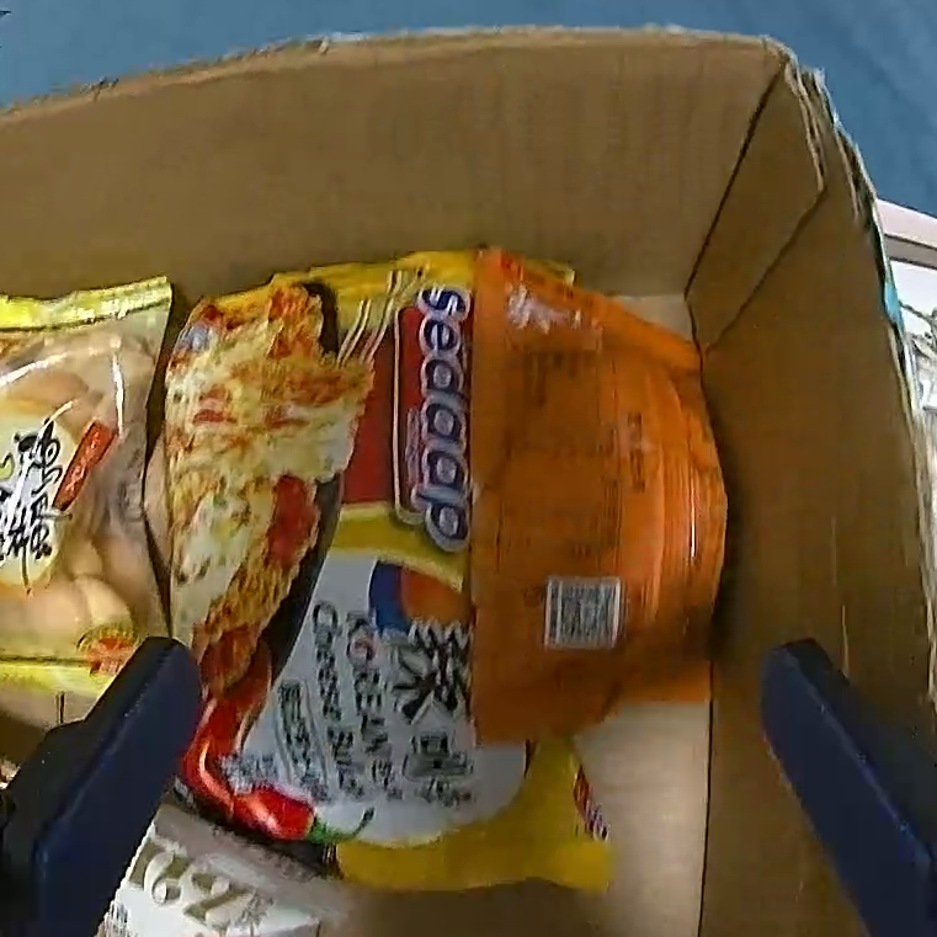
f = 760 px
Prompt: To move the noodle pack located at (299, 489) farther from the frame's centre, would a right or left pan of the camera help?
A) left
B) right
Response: B)

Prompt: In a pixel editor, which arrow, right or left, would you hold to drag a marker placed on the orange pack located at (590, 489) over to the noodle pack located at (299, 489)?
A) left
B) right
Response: A)

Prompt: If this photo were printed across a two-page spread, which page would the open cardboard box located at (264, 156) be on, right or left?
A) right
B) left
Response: B)

